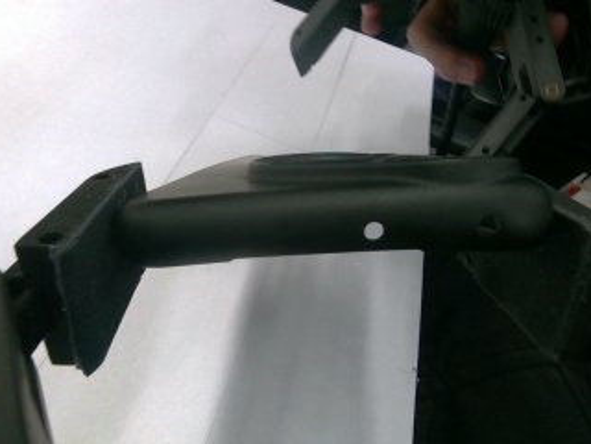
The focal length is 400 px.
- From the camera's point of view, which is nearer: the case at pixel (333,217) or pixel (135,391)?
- The case at pixel (333,217) is in front.
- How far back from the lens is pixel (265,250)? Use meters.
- Close to 0.080 m.
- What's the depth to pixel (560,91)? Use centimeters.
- About 16.7 cm.
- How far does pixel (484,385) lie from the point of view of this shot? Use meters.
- About 0.252 m from the camera.
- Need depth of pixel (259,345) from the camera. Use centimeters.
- That's 23.5 cm.
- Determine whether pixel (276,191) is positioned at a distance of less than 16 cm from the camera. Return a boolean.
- true
